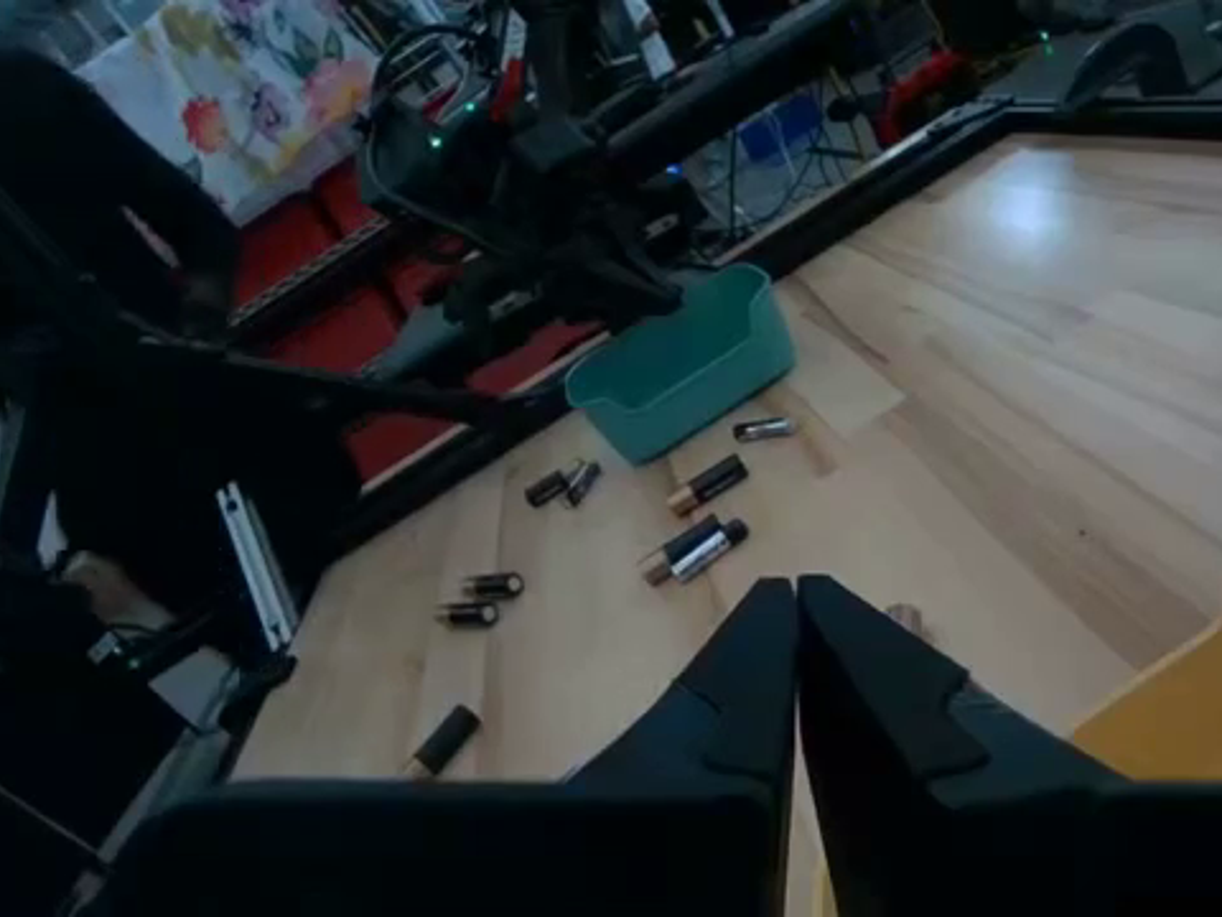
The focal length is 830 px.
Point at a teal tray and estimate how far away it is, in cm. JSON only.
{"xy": [665, 352], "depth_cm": 62.1}
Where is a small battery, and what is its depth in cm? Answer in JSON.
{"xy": [772, 429], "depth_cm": 48.5}
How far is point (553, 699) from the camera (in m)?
0.391
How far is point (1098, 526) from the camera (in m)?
0.300
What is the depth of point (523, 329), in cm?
53.6
